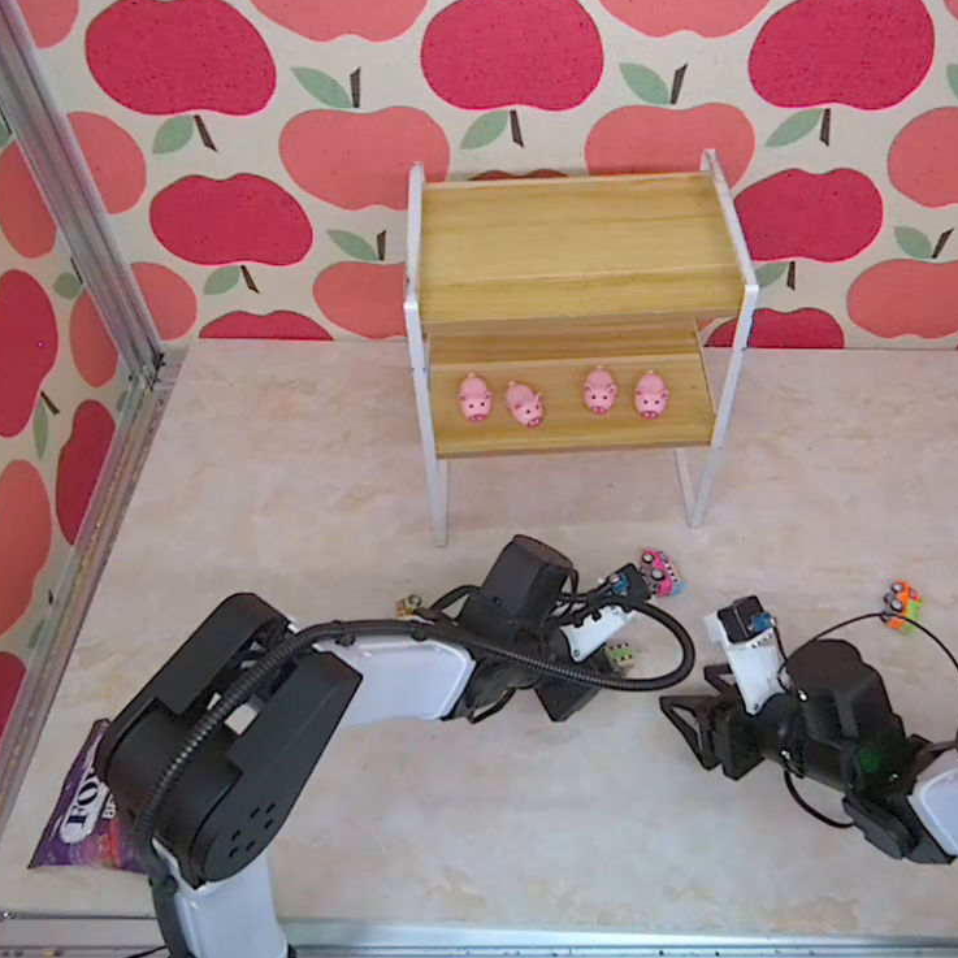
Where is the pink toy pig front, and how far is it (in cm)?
(650, 393), 95.0 cm
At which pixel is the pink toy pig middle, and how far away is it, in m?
(525, 406), 0.936 m
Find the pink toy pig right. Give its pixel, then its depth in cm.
(475, 399), 94.3 cm
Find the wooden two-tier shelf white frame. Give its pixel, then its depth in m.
(551, 313), 0.802 m
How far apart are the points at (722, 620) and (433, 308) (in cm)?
36.5
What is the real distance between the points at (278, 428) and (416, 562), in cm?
26.8
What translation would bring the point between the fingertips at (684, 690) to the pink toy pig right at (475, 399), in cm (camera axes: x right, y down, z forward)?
-20.2, -27.9, 3.6
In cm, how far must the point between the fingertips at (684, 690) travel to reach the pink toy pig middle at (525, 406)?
31.3
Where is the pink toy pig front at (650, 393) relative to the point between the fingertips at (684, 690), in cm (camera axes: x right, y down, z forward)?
-2.8, -28.6, 4.3
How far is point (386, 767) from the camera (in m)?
0.90
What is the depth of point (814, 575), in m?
1.03
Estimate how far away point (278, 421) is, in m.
1.18
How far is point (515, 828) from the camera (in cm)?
86.2
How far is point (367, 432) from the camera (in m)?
1.15
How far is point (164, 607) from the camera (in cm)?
100.7
